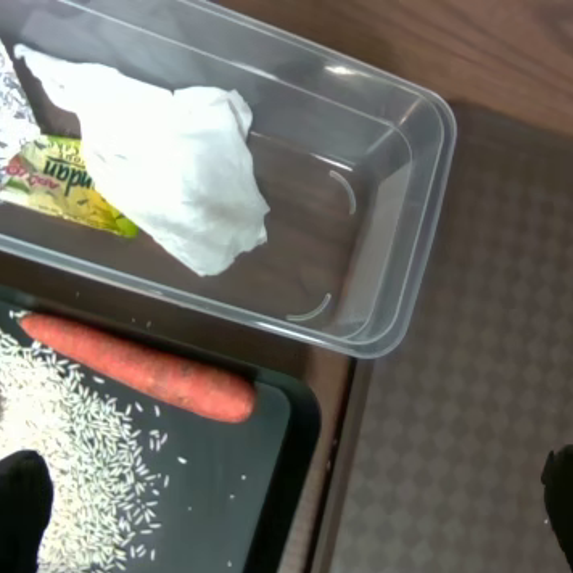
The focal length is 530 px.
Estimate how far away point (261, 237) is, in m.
0.317
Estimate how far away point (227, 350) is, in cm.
31.8
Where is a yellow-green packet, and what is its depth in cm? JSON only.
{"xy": [47, 185], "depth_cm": 28.9}
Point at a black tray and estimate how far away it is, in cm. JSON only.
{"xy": [237, 483], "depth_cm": 30.6}
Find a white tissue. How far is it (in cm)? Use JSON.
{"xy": [164, 153], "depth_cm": 29.2}
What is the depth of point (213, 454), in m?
0.305
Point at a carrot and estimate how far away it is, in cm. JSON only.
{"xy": [169, 377], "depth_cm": 28.2}
